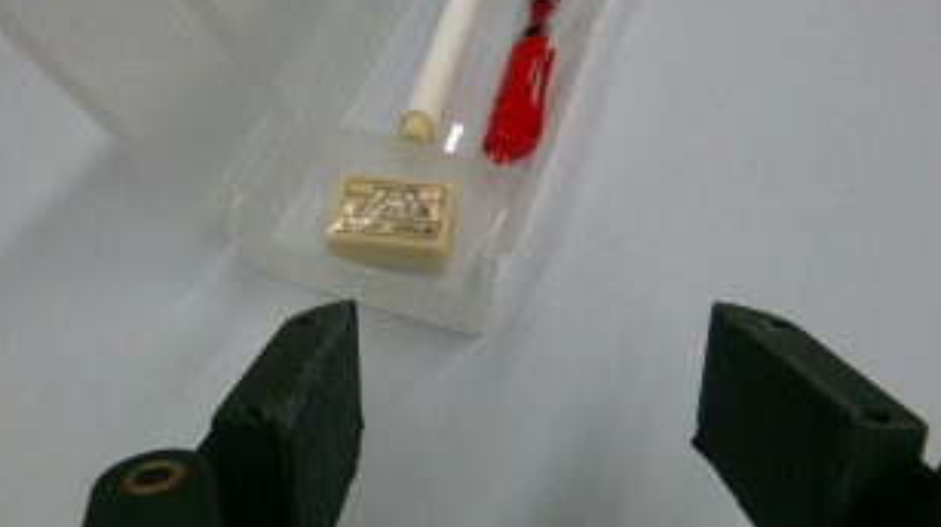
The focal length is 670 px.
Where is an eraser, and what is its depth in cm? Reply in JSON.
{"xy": [390, 222], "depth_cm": 17.9}
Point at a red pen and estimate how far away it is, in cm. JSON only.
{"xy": [513, 133], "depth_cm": 19.8}
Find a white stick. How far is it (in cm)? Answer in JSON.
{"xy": [436, 78], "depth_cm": 20.7}
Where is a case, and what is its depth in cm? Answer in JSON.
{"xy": [292, 56], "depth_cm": 23.2}
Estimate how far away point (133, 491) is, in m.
0.064
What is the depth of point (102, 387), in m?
0.172
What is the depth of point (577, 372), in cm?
17.3
